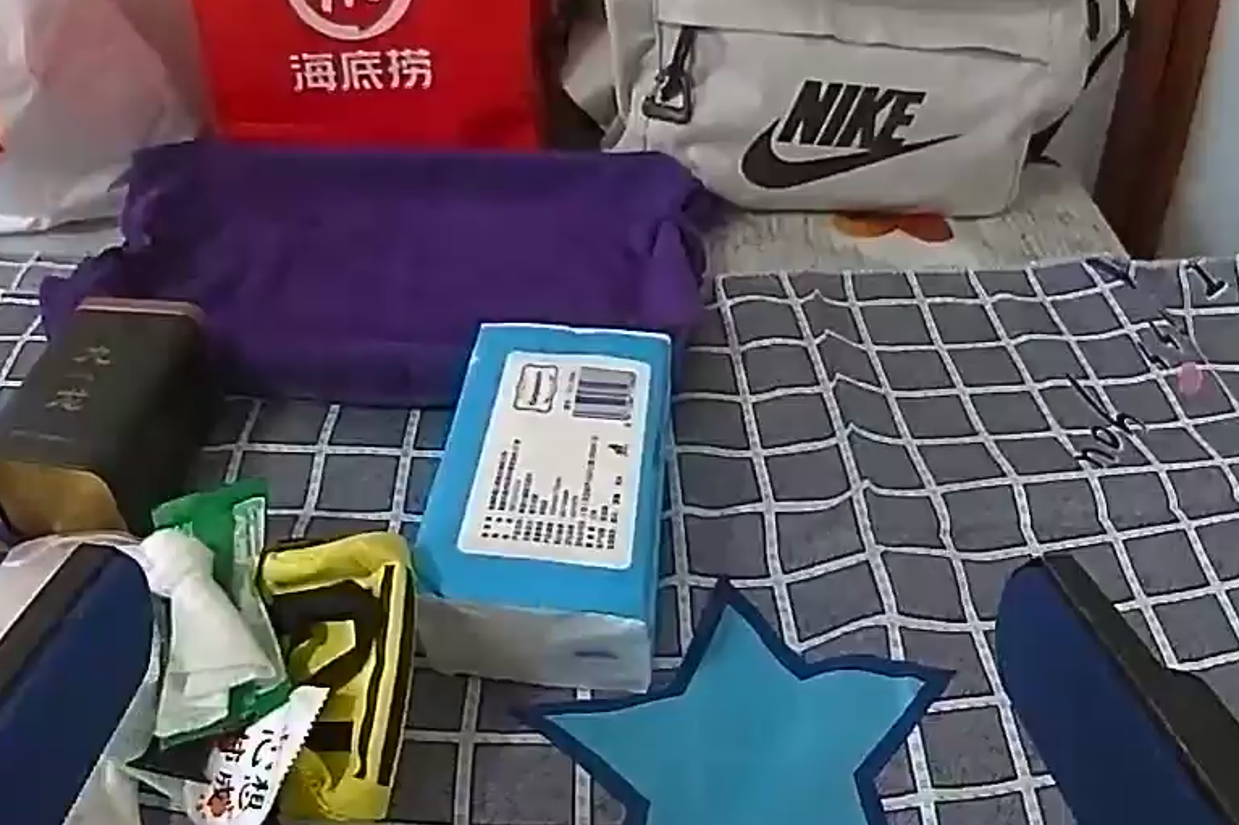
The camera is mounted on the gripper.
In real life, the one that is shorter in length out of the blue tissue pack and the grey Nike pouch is the blue tissue pack.
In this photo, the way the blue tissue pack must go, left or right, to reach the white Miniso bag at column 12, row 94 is left.
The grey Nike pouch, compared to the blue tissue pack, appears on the right side in the image.
